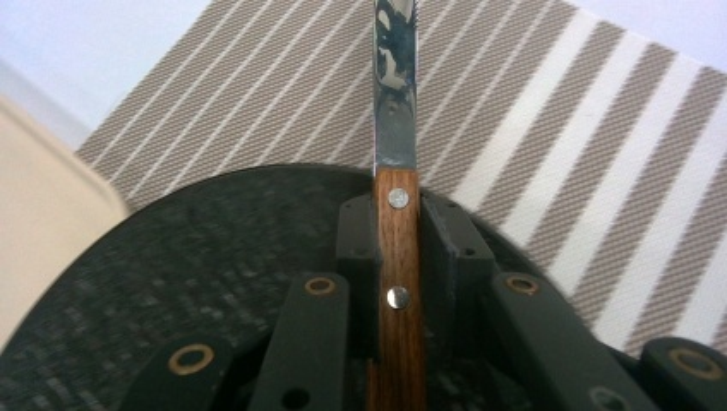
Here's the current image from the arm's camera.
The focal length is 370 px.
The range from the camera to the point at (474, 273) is 73mm.
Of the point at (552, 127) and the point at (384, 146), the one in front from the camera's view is the point at (384, 146).
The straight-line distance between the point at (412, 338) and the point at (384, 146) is 48mm.
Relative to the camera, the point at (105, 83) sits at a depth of 180mm.
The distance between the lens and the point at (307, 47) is 175mm.
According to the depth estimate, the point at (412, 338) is 85mm from the camera.
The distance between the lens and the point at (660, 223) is 139mm.
